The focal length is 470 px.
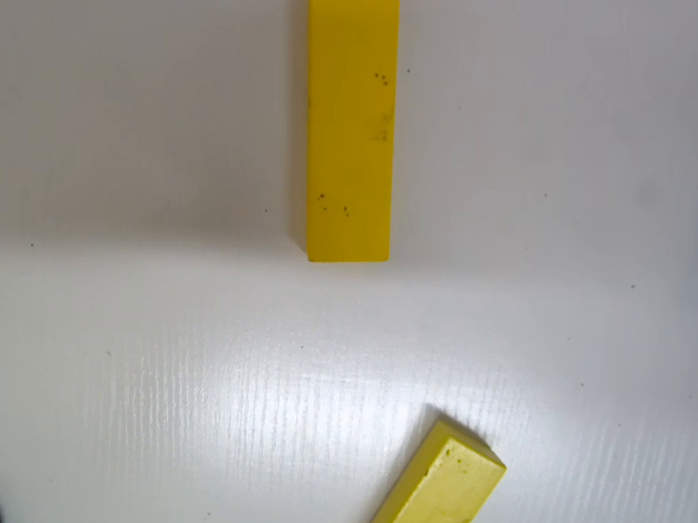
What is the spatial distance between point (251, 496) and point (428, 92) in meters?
0.171

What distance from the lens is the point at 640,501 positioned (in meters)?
0.222

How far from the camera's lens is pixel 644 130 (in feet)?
0.649

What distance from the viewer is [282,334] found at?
187 millimetres

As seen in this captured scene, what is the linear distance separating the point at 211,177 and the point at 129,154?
0.032 m

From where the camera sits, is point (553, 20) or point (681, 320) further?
point (681, 320)

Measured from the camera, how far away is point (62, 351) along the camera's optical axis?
173mm

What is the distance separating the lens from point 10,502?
0.177 metres

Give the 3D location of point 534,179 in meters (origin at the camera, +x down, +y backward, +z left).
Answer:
(-0.028, -0.194, -0.069)

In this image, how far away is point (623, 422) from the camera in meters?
0.215

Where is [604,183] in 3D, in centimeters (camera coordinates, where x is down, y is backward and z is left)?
(-2.7, -19.8, -9.5)

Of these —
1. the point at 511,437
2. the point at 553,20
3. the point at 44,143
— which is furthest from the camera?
the point at 511,437

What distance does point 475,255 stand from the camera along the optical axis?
0.195 metres

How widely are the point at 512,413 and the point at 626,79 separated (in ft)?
0.418

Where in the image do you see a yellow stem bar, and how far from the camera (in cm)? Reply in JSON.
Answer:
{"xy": [350, 117], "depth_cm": 16.6}

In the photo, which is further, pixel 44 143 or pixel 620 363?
pixel 620 363

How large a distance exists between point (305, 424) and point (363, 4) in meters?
0.150

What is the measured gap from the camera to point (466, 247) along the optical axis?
19.4 cm
